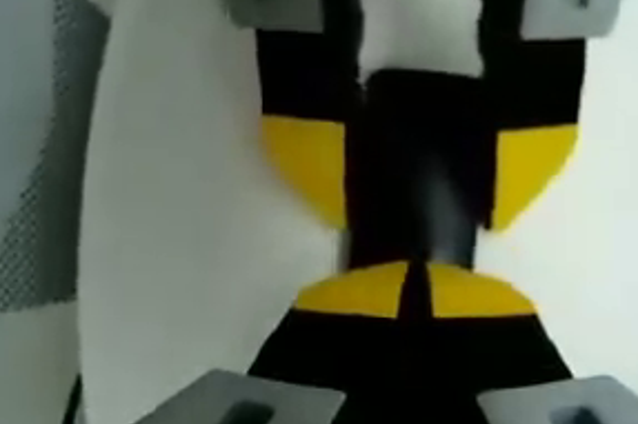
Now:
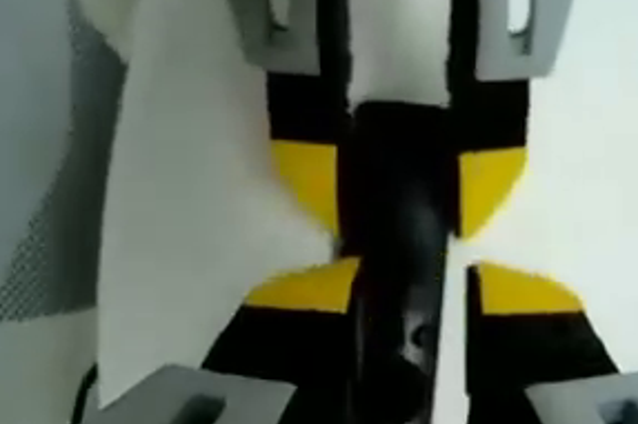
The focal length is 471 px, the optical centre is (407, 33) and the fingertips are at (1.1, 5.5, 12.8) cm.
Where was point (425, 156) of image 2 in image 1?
[451, 131]
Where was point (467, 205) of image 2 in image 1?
[503, 192]
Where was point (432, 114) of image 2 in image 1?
[461, 83]
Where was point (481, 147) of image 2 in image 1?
[523, 124]
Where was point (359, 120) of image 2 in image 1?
[371, 92]
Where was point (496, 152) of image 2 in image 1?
[542, 129]
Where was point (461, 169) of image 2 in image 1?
[498, 150]
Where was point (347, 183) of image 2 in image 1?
[356, 168]
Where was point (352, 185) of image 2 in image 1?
[361, 170]
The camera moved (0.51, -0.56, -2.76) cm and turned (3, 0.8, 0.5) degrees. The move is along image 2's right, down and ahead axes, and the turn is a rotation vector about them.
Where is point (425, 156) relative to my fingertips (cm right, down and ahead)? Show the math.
In image 1: (451, 131)
Lens distortion: small
Without the rotation = (451, 131) rotated by (-3, -0.8, -0.5) degrees = (446, 157)
Parallax in x = 446 - 425 = 21 px
Pixels from centre = 446 - 407 = 39 px
Depth = (focal length · move right - pixels from centre · move ahead) / parallax = (471 · 0.51 - 39 · (-2.76)) / 21 = (240.21 - (-107.64)) / 21 = 347.85 / 21 = 16.6 cm
Right of the camera ≈ 0.6 cm
Down from the camera ≈ 4.5 cm
Offset = (right, down, depth) - fingertips = (0.6, 4.5, 16.6) - (1.1, 5.5, 12.8) = (-0.5, -1.0, 3.8) cm
Between the fingers? no
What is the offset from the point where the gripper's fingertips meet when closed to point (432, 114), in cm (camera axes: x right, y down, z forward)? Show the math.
In image 1: (461, 83)
Lens distortion: small
Without the rotation = (461, 83) rotated by (-3, -0.8, -0.5) degrees = (455, 108)
Parallax in x = 455 - 432 = 23 px
Pixels from centre = 455 - 407 = 48 px
Depth = (focal length · move right - pixels from centre · move ahead) / parallax = (471 · 0.51 - 48 · (-2.76)) / 23 = (240.21 - (-132.48)) / 23 = 372.69 / 23 = 16.2 cm
Right of the camera = (x - centre x) · depth / focal length = (432 - 407) · 16.2 / 471 = 0.9 cm
Down from the camera = (y - centre y) · depth / focal length = (114 - 33) · 16.2 / 471 = 2.8 cm
Offset = (right, down, depth) - fingertips = (0.9, 2.8, 16.2) - (1.1, 5.5, 12.8) = (-0.2, -2.7, 3.4) cm
Between the fingers? no
